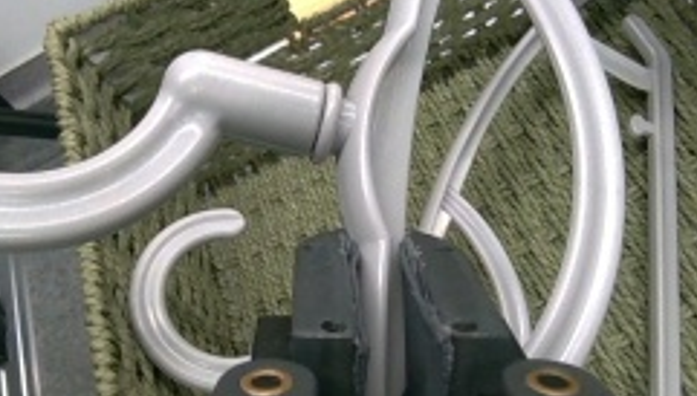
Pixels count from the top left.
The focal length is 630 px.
Determine the distance from pixel x=695, y=157 to pixel x=660, y=232. Use m.
0.039
What's the camera's distance to pixel x=73, y=304? Use m.
1.073
what is distance of pixel x=571, y=163 to the camera
Use m.
0.281
